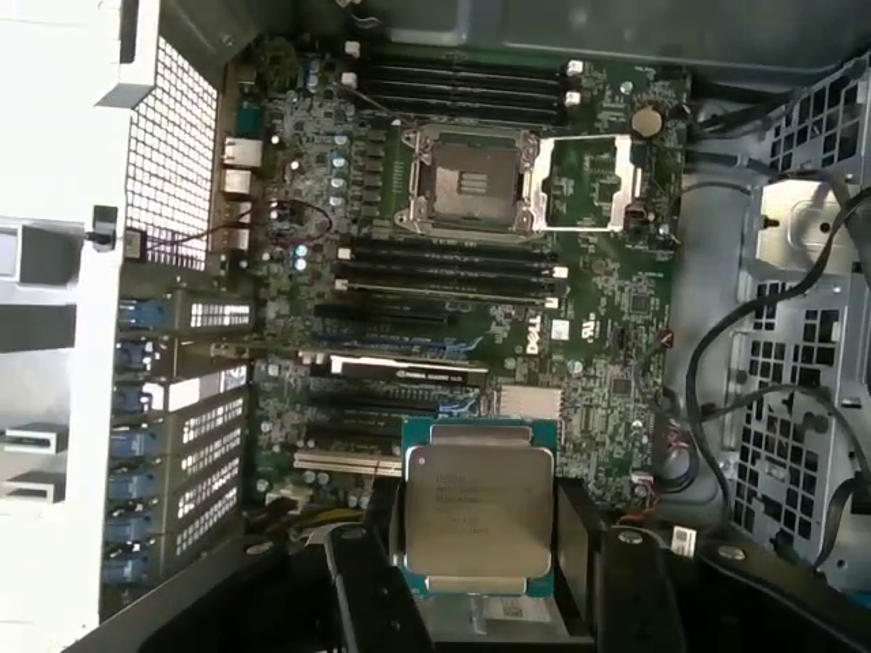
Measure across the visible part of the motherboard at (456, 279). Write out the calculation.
Real span ≈ 29.0 cm
Endpoints: (247, 268), (668, 291)
Span in pixels = √((668 − 247)² + (291 − 268)²) = 422 px
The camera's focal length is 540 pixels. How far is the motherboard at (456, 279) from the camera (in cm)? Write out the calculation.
Distance = focal length × real span / span in pixels = 540 × 29.0 / 422 = 37.1 cm
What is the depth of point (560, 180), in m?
0.367
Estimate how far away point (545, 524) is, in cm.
15.6
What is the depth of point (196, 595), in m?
0.087
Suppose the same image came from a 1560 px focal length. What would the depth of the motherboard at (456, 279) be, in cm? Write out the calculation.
Distance = focal length × real span / span in pixels = 1560 × 29.0 / 422 = 107.2 cm
